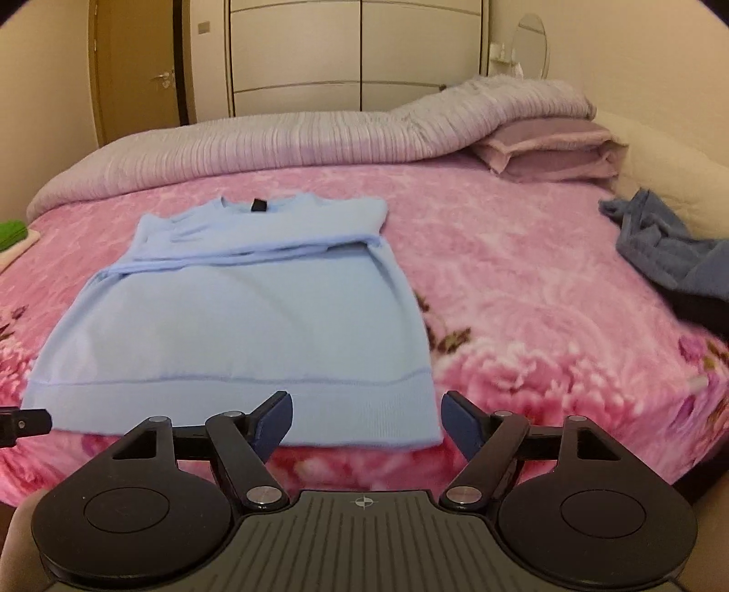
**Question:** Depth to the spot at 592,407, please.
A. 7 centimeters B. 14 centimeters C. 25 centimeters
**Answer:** C.

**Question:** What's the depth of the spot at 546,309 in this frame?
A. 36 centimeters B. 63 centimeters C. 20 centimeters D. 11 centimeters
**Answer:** A.

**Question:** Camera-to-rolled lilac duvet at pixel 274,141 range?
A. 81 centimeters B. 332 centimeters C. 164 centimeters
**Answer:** A.

